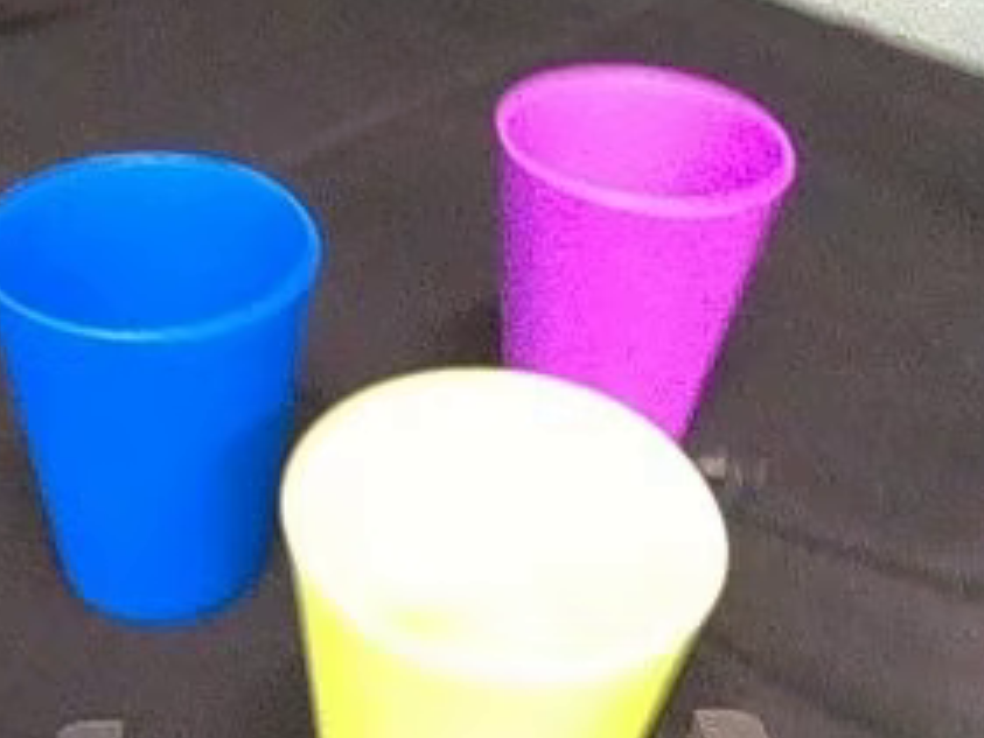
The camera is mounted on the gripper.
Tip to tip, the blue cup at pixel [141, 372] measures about 0.093 meters.
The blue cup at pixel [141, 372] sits 0.237 meters from the camera.
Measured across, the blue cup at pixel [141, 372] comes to 0.055 meters.
